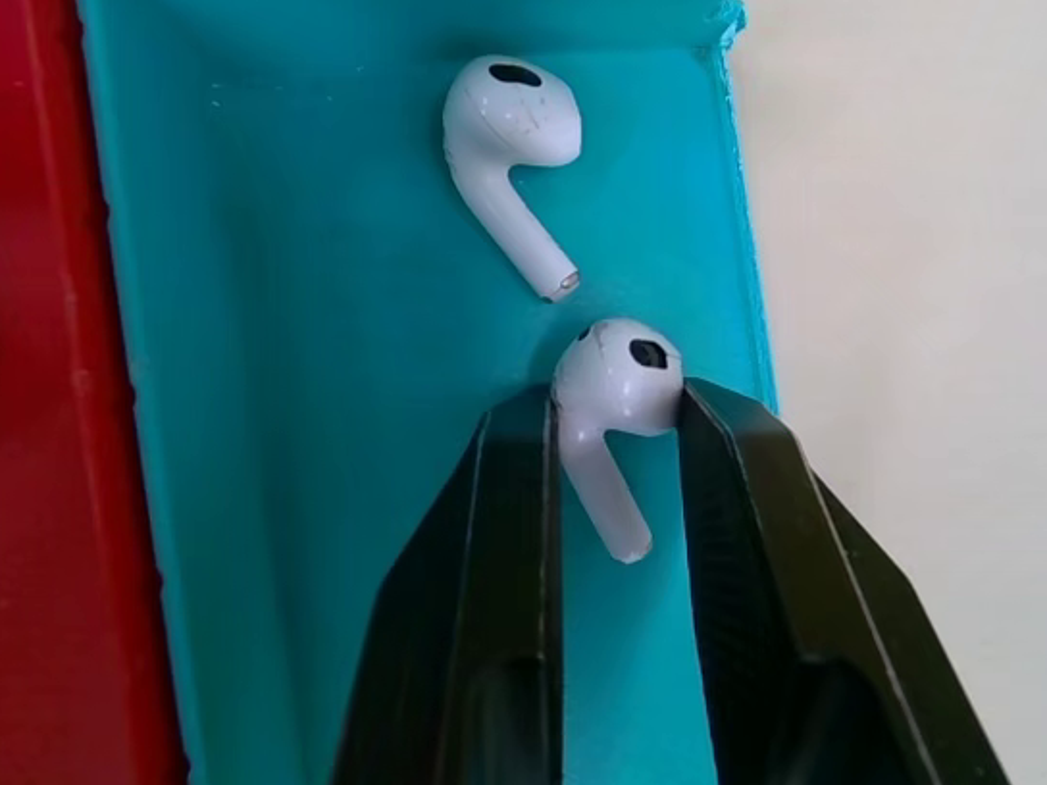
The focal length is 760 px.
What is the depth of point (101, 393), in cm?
8.0
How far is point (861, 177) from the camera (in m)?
0.126
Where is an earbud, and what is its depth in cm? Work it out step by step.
Location: (620, 372)
Edge pixels: (591, 520), (630, 320)
Apparent size = √((630 − 591)² + (520 − 320)²) = 204 px
Real size ≈ 2.6 cm
Depth = focal length × real size / apparent size = 760 × 2.6 / 204 = 9.7 cm
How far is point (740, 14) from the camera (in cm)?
11.1
